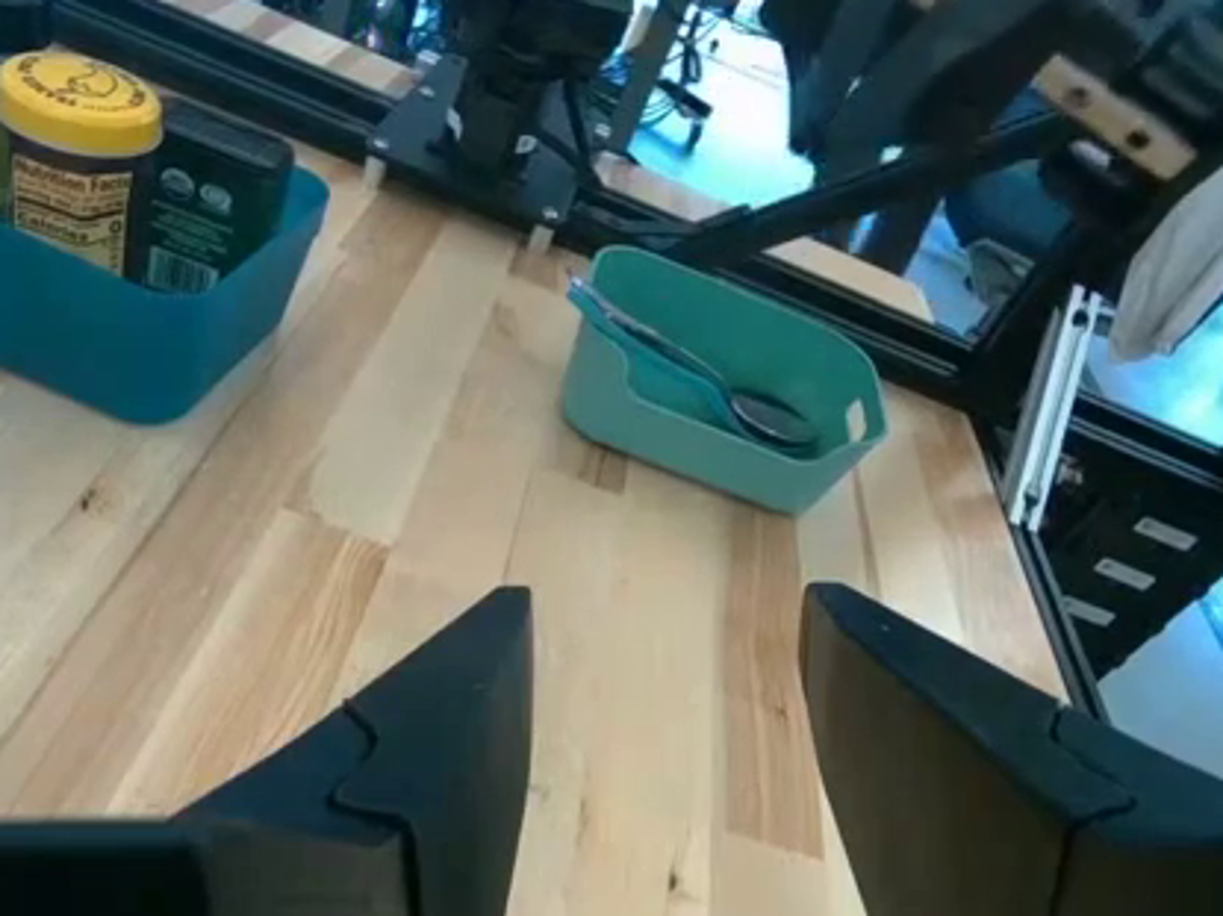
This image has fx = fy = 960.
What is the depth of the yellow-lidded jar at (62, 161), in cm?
32.2
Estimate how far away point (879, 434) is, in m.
0.463
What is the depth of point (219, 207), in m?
0.382
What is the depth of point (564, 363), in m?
0.502
